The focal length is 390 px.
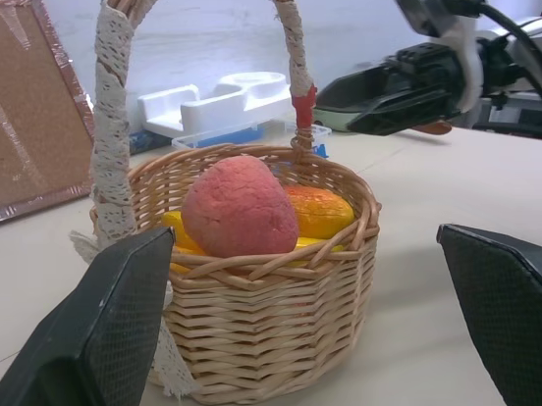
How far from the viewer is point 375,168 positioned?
598 millimetres

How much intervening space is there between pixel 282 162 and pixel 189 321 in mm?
195

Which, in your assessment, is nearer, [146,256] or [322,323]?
[146,256]

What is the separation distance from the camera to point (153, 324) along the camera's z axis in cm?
8.4

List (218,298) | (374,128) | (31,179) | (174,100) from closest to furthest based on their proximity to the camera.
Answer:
(218,298) → (374,128) → (31,179) → (174,100)

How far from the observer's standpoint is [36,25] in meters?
0.53

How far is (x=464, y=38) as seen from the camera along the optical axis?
25.6 centimetres

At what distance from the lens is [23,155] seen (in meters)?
0.51

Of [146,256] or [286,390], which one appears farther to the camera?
[286,390]

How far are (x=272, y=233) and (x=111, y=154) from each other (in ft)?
0.31

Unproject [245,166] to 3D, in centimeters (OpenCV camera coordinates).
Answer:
(-1.5, -2.2, 23.1)

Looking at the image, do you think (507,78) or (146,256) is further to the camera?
(507,78)

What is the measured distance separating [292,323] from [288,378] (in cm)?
4.5

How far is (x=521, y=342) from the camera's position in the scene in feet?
0.23

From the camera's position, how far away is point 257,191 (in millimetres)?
216

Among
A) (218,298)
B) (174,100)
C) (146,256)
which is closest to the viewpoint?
(146,256)

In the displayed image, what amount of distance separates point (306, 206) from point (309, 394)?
4.71 inches

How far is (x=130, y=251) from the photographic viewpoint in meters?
0.08

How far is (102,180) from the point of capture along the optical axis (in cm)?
15.0

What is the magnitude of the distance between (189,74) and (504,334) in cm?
77.4

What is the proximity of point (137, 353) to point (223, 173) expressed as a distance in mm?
159

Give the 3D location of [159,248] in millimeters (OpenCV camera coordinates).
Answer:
(-27, 11, 93)

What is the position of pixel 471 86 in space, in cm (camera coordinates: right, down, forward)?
(13.8, -8.0, 26.7)
